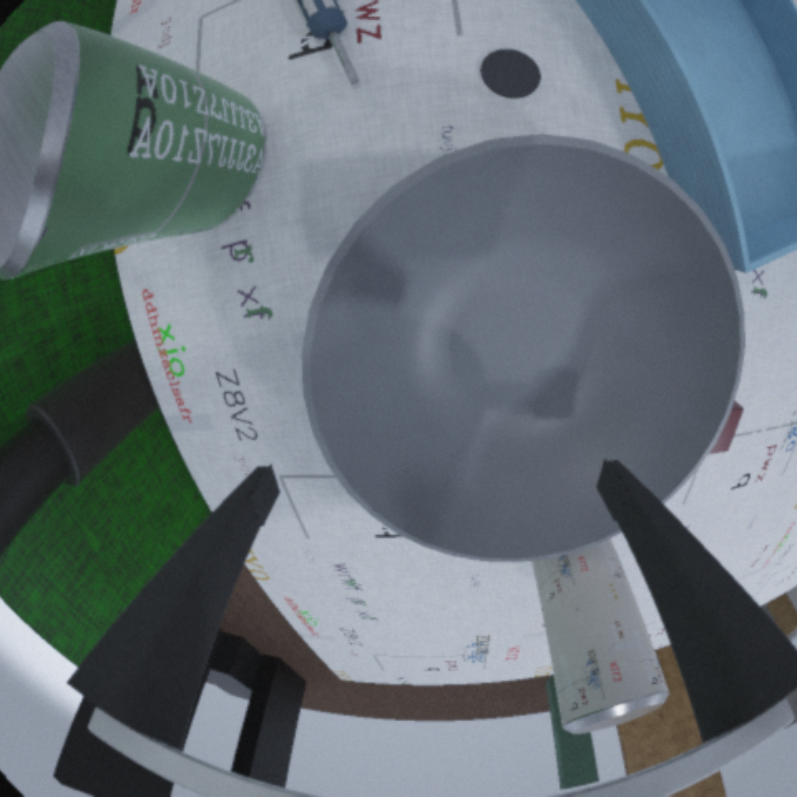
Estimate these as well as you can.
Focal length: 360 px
Prompt: Is the can at (138, 183) sitting left or right of the fingertips?
Response: Going by the photo, left.

Prompt: Say whether the arm needs to shift left or right to align with the screwdriver.
Response: Should be left.

Prompt: Which is closer, the spot at pixel (201, 351) or the can at (596, 641), to the gripper fingertips?
Response: The can at (596, 641) is the closer one.

Prompt: How far is the coin from where the fingertips are? Measure in centimeters.
Response: About 16.2 centimeters straight-line.

Prompt: how far left or right do the fingers have to go to be in line with the bowl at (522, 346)
Measure in centimeters.
Response: Around 3.9 centimeters right.

Prompt: gap between jaw tips and the spot at pixel (698, 337)? Measure in centimeters.
Response: Close to 12.0 centimeters.

